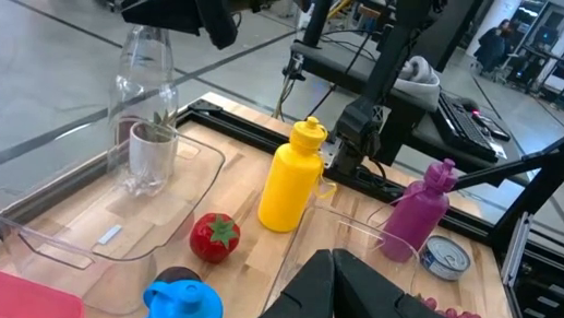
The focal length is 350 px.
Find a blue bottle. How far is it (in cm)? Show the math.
Position in the image: (182, 302)
Edges: (148, 308), (222, 308)
Size in the image = 222 - 148 = 74 px
Real size ≈ 4.6 cm
Distance from the camera = focal length × real size / size in the image = 350 × 4.6 / 74 = 21.8 cm
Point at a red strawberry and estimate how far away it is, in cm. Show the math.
Position in the image: (214, 239)
Edges: (196, 254), (232, 219)
Size in the image = √((232 - 196)² + (254 - 219)²) = 50 px
Real size ≈ 6.6 cm
Distance from the camera = focal length × real size / size in the image = 350 × 6.6 / 50 = 46.2 cm
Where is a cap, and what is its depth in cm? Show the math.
Position in the image: (309, 134)
Edges: (294, 127), (326, 138)
Size in the image = √((326 - 294)² + (138 - 127)²) = 34 px
Real size ≈ 4.8 cm
Distance from the camera = focal length × real size / size in the image = 350 × 4.8 / 34 = 49.4 cm
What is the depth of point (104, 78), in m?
2.65
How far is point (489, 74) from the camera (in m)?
5.04
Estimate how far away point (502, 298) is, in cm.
63.7
